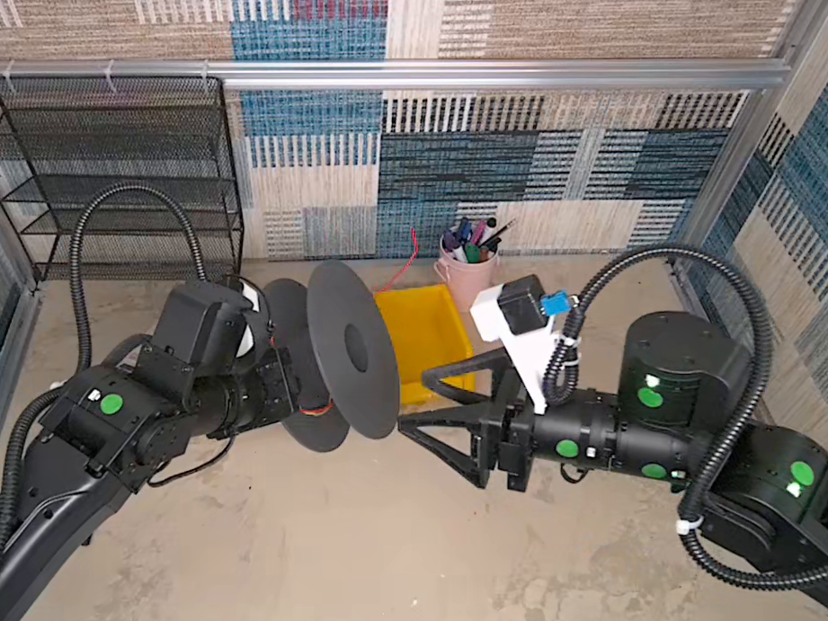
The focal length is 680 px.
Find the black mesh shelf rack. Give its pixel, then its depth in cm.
(110, 170), 112.2 cm
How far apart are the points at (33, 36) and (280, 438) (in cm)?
67.1
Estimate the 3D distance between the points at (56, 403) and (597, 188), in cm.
100.7
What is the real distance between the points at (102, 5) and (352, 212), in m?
0.503
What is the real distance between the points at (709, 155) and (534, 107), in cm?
32.6
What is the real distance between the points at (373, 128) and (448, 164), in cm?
14.6
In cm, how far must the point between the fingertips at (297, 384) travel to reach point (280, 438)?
6.2
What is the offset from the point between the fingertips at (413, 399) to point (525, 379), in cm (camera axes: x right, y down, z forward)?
7.1, -2.2, -7.4
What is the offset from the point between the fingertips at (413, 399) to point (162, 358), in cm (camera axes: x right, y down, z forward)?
-19.4, -3.6, -4.6
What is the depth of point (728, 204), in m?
1.152
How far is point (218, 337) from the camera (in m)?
0.520
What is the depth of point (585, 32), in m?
0.964
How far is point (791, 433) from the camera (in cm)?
44.2
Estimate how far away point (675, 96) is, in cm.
104.5
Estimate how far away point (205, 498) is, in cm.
94.5
